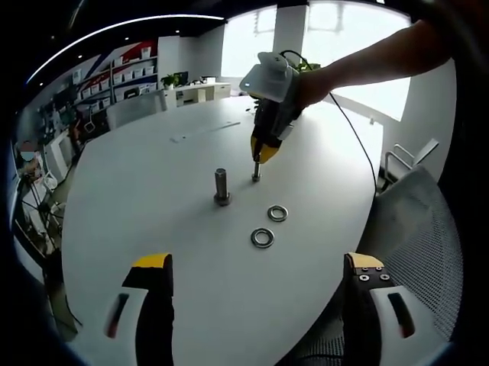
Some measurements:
Q1. Does the small washer near <260, 230> fit in 3in of space side to side?
A1. Yes

Q2. Where along the depth axis is the small washer near <260, 230>, counting from the camera, in inches?
A2. 10in

